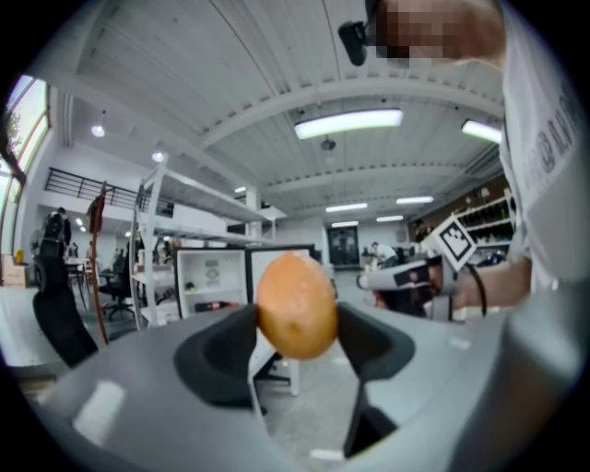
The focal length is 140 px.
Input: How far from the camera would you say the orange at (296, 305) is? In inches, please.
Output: I'd estimate 3.3 in.
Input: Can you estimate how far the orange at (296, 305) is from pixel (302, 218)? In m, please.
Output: 5.567 m
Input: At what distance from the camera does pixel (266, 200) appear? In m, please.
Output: Maybe 3.598 m.
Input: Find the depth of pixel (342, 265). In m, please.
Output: 5.367 m.
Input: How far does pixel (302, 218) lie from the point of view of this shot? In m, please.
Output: The depth is 5.590 m.
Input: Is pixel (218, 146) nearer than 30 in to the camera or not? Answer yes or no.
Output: No
